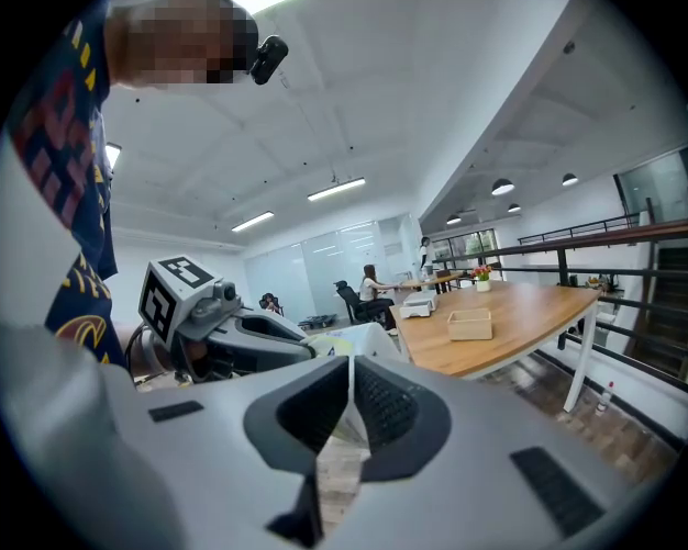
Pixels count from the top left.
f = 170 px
> Range to the box at (469, 323)? Round it.
50 cm
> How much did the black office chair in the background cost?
Can't tell from the photo.
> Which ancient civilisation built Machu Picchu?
The Inca
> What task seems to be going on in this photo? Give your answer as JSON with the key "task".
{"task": "a person is operating hand-held grippers, but the exact job isn't clear"}
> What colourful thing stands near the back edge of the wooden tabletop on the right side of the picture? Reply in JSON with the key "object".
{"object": "potted flowers"}
> distance from camera to the point at (464, 374)? Round it.
38 cm
